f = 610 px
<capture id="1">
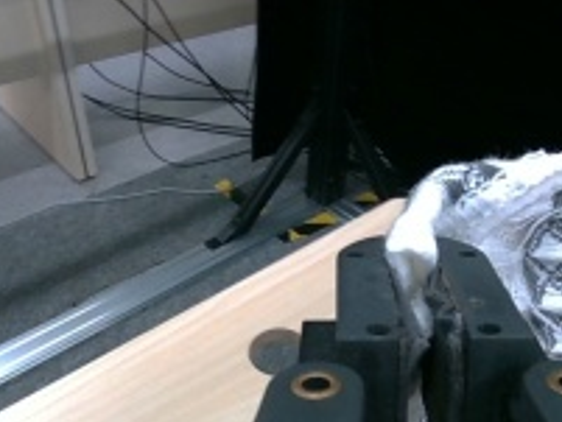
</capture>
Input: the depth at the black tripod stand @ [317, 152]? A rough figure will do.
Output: 1.6 m
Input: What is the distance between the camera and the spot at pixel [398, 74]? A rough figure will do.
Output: 1.4 m
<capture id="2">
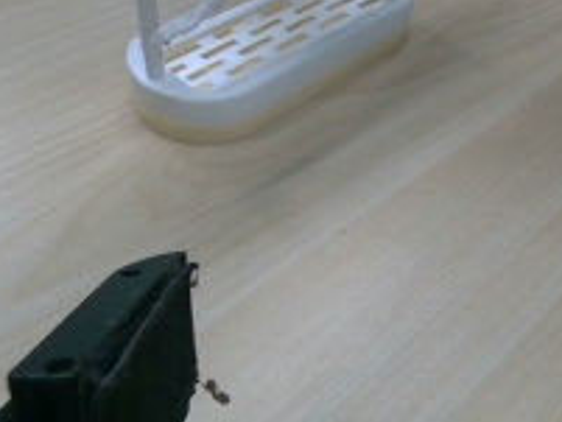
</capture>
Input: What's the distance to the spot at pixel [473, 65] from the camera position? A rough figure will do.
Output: 0.3 m
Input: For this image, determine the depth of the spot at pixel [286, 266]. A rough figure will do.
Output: 0.2 m
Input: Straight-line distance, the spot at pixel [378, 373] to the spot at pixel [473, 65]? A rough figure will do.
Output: 0.2 m
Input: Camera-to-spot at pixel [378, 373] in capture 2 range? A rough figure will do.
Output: 0.2 m
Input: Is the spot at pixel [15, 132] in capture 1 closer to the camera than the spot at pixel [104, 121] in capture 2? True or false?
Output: false
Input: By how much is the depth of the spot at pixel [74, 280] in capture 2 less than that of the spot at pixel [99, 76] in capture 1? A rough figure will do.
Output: 1.9 m
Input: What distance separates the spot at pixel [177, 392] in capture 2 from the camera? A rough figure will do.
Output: 0.1 m
